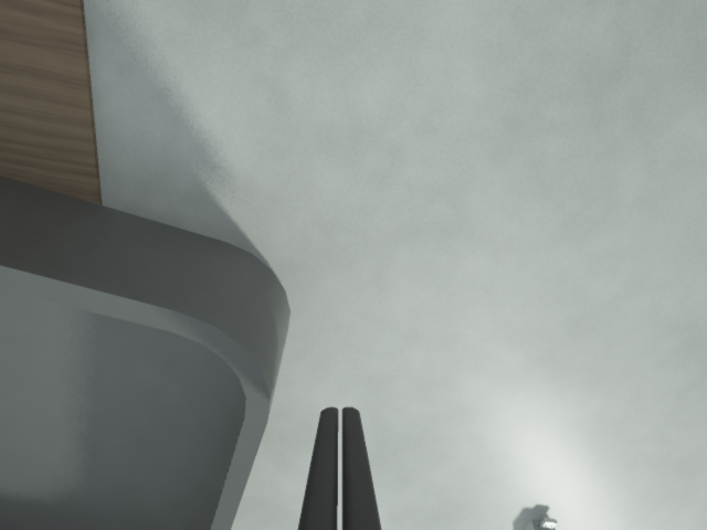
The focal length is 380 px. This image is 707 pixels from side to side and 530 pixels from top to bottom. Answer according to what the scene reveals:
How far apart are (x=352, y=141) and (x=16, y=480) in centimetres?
22.8

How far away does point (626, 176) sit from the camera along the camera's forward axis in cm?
13.1

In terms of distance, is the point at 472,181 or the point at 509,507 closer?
the point at 472,181

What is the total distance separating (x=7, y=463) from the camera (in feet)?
0.590

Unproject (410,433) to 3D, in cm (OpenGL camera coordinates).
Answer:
(2.7, -8.1, -18.4)

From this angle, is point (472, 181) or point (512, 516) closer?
point (472, 181)

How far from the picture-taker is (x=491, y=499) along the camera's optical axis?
20.7 cm

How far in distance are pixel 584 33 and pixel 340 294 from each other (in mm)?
114

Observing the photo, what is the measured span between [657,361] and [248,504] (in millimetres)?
212

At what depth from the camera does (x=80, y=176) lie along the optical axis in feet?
0.411

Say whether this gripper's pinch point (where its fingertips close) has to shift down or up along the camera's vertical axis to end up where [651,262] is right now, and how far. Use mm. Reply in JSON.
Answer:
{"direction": "up", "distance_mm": 49}

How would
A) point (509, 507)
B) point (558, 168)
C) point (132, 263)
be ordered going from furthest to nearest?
point (509, 507) > point (558, 168) > point (132, 263)

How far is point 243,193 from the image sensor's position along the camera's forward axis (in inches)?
5.14

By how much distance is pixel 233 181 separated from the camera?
12.9 cm

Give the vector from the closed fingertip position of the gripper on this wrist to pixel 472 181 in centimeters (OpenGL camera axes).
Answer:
(4.5, 7.7, -0.8)

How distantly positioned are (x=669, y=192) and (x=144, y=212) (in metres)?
0.184

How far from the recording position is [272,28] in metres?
0.110

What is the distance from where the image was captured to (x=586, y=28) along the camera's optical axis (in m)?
0.111

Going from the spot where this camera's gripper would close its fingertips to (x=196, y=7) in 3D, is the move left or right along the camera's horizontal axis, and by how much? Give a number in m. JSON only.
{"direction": "left", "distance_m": 0.040}

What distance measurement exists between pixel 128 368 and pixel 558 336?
0.179m

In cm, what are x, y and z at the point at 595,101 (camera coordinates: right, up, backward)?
(7.6, 5.2, -12.0)

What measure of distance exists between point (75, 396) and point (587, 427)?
234 millimetres

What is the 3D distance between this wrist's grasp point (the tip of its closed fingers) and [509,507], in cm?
15.3

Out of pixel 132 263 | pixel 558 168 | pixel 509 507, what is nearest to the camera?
pixel 132 263

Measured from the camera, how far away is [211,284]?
0.112 m

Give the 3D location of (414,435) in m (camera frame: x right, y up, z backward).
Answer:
(0.030, -0.083, -0.184)
